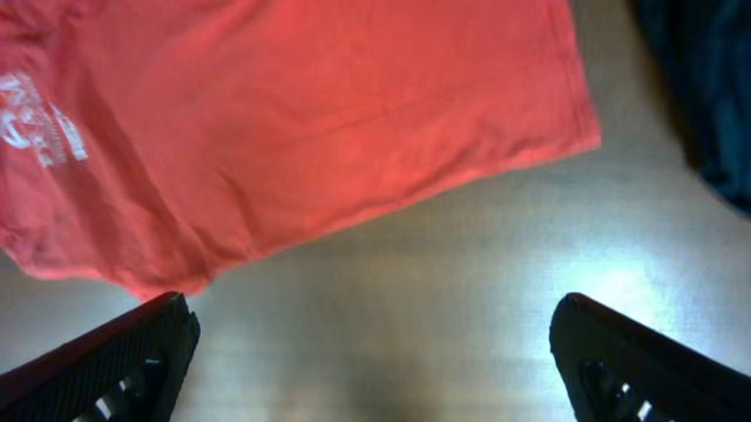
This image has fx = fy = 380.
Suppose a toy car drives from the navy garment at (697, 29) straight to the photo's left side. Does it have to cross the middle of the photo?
Yes
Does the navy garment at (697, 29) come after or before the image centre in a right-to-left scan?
Before
